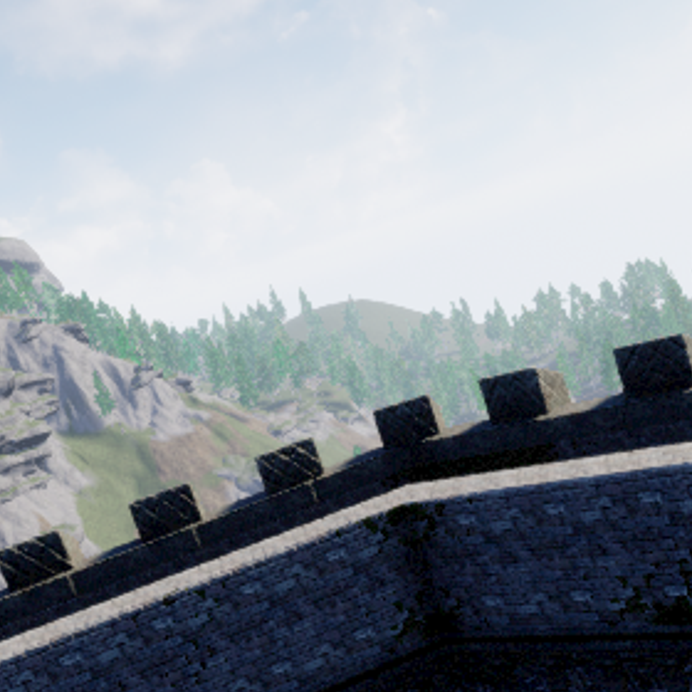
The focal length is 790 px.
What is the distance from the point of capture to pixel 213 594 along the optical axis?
13.0m

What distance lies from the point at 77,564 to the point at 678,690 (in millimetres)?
12183

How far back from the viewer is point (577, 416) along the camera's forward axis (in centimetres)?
1561

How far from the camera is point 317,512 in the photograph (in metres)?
17.5

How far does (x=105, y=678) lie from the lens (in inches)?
498

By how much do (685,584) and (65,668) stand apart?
9739mm

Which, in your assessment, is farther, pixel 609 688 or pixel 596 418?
pixel 596 418

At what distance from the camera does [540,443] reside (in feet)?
53.1

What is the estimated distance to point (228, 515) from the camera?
673 inches

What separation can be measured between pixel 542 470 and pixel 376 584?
3497 mm

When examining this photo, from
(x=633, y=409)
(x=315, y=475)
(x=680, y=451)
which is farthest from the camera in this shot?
(x=315, y=475)

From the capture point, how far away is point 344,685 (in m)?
13.4

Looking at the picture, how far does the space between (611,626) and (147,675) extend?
756cm

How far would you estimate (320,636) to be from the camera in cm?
1325

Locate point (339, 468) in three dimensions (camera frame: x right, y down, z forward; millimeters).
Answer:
(-115, 2849, 17836)

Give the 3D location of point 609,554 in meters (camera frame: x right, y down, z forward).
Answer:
(4.02, 3.21, 11.62)

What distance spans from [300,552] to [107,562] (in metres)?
5.53

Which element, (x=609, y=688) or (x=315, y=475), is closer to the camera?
(x=609, y=688)

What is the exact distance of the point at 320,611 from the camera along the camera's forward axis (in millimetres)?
13251

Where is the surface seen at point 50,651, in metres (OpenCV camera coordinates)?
(-4.70, 4.92, 12.53)

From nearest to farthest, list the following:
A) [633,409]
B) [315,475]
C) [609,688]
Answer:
[609,688], [633,409], [315,475]

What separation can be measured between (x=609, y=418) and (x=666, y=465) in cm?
442
